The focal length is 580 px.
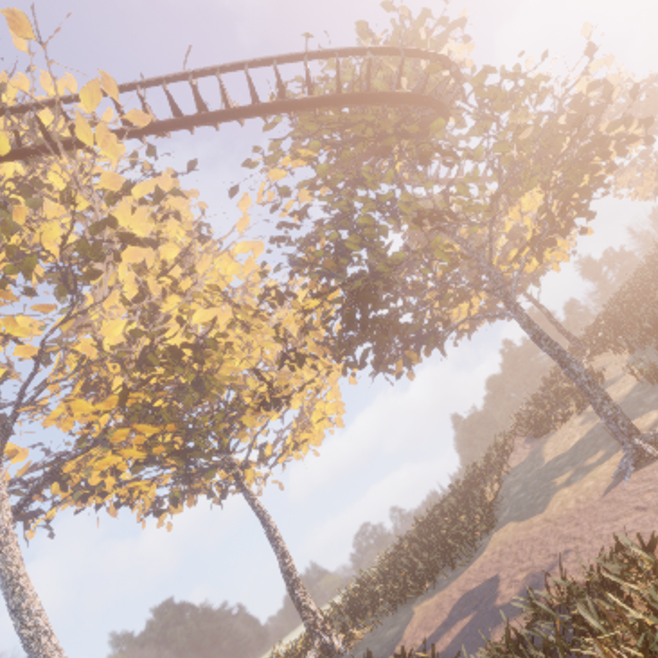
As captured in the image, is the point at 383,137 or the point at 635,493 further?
the point at 383,137

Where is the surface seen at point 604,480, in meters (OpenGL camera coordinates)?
(9.25, -5.01, -19.70)

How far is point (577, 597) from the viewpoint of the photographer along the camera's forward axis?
13.0 m

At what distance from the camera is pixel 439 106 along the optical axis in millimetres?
18610

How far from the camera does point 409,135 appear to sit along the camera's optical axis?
2270cm

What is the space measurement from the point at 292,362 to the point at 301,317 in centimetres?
202

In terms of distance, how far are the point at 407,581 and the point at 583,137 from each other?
61.9 feet

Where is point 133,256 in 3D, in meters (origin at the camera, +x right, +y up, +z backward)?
(-7.58, 2.91, -22.17)

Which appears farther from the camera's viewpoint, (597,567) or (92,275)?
(92,275)

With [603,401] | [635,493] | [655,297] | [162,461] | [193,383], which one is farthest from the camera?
[655,297]

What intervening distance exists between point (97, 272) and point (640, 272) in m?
34.9

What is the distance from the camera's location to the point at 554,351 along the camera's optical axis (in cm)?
2108

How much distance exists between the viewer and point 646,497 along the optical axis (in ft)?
53.0

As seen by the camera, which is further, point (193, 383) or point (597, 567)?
point (193, 383)

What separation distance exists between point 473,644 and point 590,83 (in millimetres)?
19378

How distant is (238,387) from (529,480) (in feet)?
44.6

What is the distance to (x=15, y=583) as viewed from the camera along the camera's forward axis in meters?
19.8

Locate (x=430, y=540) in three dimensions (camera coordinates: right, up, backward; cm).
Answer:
(498, -1024, -2899)

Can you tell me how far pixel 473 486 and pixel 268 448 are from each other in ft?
37.1

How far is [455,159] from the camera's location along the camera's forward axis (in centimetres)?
1789

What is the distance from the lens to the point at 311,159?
21.9m

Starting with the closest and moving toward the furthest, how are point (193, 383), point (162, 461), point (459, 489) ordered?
point (193, 383), point (162, 461), point (459, 489)

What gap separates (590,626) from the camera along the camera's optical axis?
444 inches
